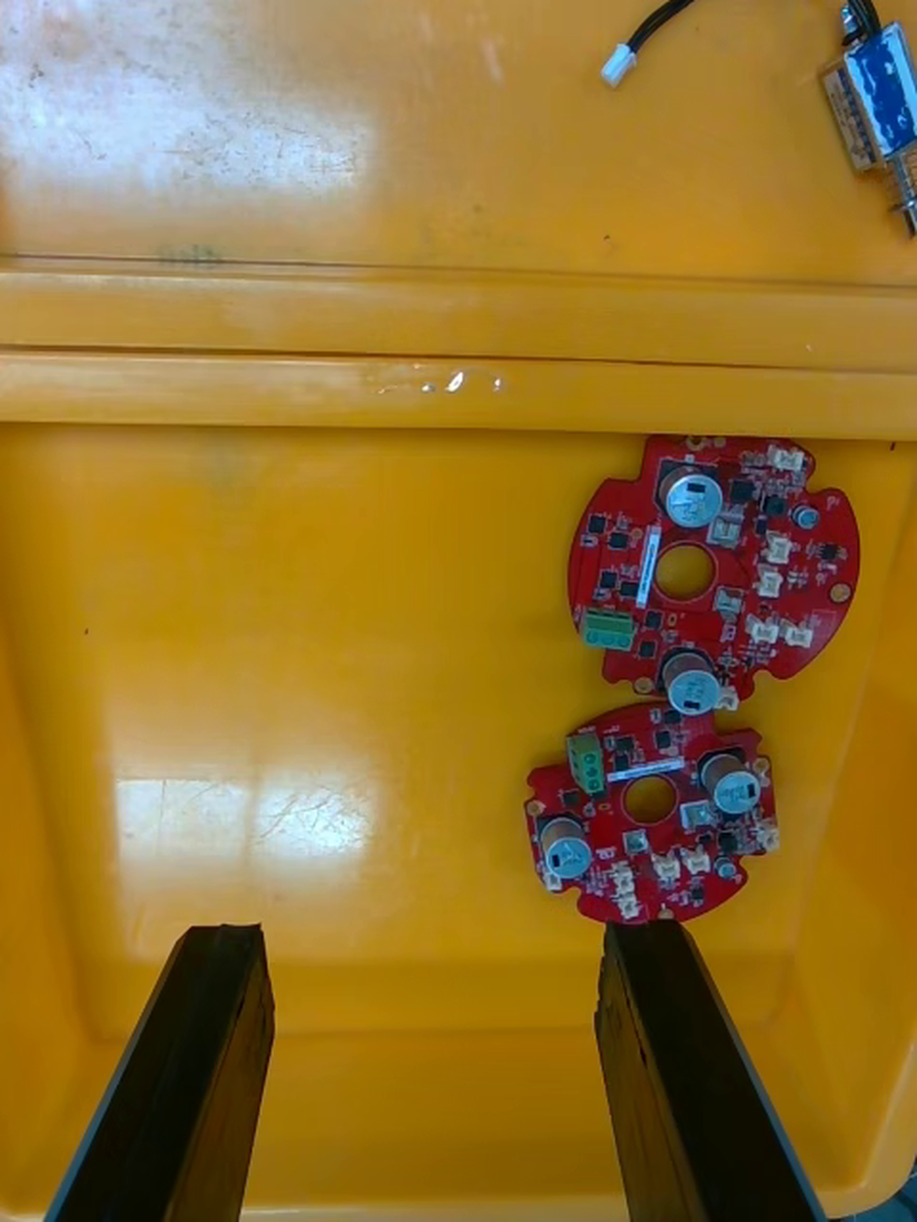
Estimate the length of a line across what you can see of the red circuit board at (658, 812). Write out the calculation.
True size ~ 9.1 cm
Edges: (527, 828), (772, 799)
Size in pixels = sqrt((772 - 527)**2 + (828 - 799)**2) = 247 px
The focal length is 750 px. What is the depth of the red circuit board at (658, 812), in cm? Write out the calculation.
Depth = focal length * true size / size in pixels = 750 * 9.1 / 247 = 27.6 cm
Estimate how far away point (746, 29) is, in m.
0.20
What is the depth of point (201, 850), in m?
0.29
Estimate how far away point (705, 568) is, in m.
0.25
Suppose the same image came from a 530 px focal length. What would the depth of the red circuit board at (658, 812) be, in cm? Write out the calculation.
Depth = focal length * true size / size in pixels = 530 * 9.1 / 247 = 19.5 cm
